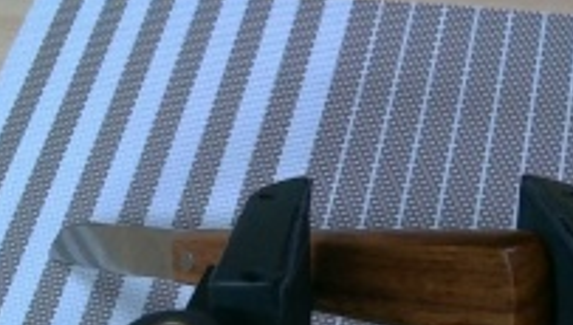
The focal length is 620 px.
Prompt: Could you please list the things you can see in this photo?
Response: A knife, a placemat and black gripper fingers.

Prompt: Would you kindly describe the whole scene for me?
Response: A knife with a brown wooden handle is between the black fingers of a gripper, with its metal blade pointing to the left. Beneath it is a woven placemat with light and grey-brown stripes, which are wider on the left and thin on the right.

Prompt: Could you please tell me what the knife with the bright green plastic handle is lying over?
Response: The handle is brown wood, not green plastic; it's over a striped placemat.

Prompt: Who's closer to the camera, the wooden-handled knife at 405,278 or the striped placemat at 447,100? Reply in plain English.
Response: Going with the wooden-handled knife.

